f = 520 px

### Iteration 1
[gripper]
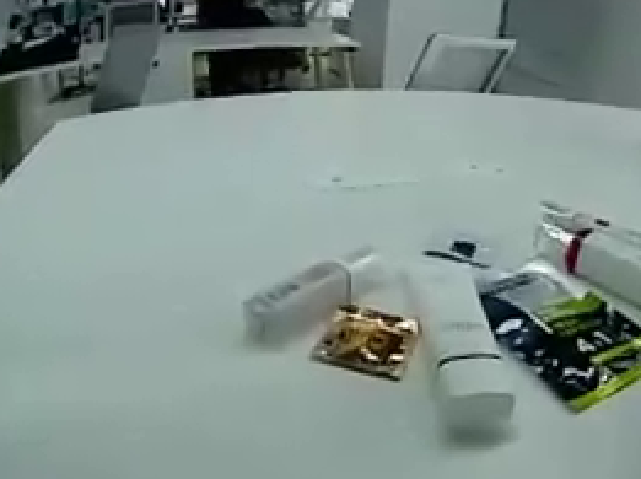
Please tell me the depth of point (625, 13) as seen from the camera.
Seen from the camera, point (625, 13) lies at a depth of 100.6 inches.
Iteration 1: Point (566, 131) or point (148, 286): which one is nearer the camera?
Between point (148, 286) and point (566, 131), the nearer to the camera turns out to be point (148, 286).
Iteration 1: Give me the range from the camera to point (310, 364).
The camera is separated from point (310, 364) by 13.4 inches.

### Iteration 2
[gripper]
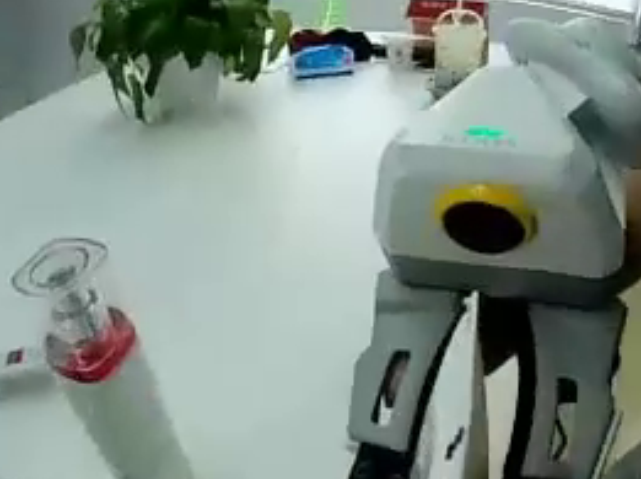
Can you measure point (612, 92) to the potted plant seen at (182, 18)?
The straight-line distance between point (612, 92) and the potted plant seen at (182, 18) is 30.8 inches.
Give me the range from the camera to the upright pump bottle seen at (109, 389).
From where the picture was taken, the upright pump bottle seen at (109, 389) is about 8.3 inches away.
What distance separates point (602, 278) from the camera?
Point (602, 278) appears at a camera distance of 5.5 inches.

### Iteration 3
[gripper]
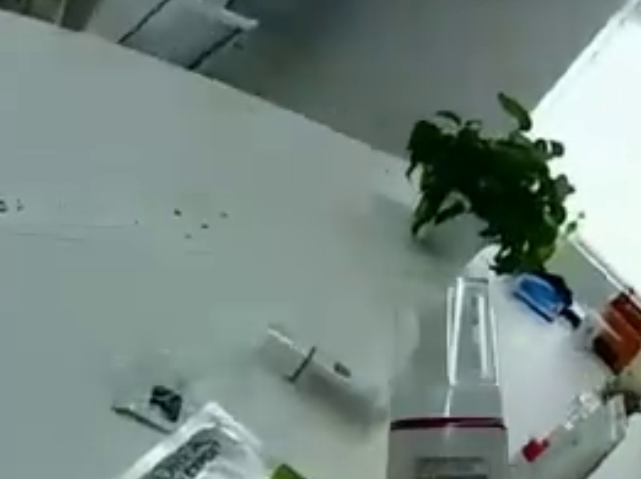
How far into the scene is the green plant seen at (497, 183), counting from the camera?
The distance between the camera and the green plant seen at (497, 183) comes out to 35.2 inches.
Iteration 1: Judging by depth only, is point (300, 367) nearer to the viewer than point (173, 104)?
Yes.
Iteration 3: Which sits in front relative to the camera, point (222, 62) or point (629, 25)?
Between point (629, 25) and point (222, 62), the nearer to the camera turns out to be point (629, 25).
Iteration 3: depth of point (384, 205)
Relative to the camera, point (384, 205) sits at a depth of 44.4 inches.
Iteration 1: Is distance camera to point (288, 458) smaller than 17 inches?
Yes.
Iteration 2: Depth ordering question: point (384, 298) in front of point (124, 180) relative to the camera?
Yes.
